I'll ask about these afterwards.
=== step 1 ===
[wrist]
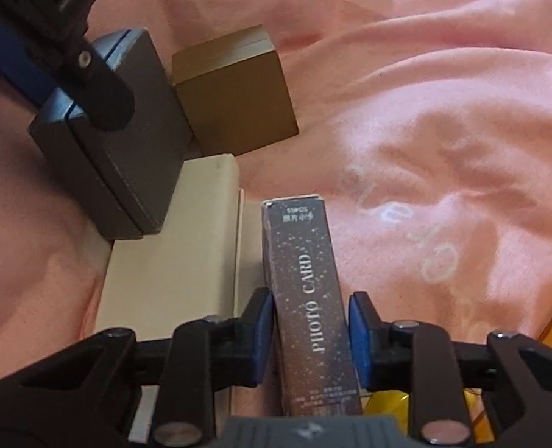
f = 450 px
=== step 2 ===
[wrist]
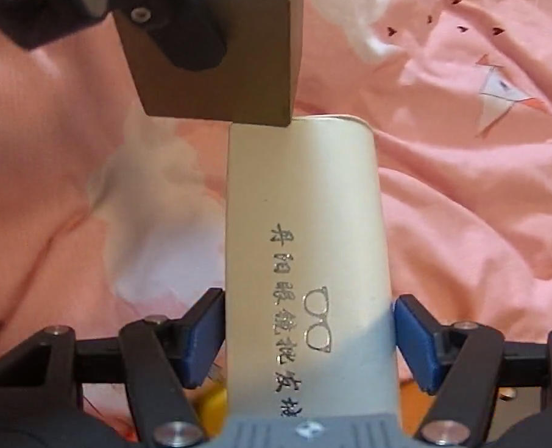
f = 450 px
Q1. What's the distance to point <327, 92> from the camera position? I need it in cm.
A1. 36.5 cm.

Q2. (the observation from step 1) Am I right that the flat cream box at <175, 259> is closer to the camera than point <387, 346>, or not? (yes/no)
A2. No.

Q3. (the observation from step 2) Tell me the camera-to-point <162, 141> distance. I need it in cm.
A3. 31.7 cm.

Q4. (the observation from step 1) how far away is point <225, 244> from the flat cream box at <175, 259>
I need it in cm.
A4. 2.4 cm.

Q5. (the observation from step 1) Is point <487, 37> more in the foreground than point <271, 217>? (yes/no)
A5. No.

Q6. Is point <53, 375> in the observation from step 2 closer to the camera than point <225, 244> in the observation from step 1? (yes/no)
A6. Yes.

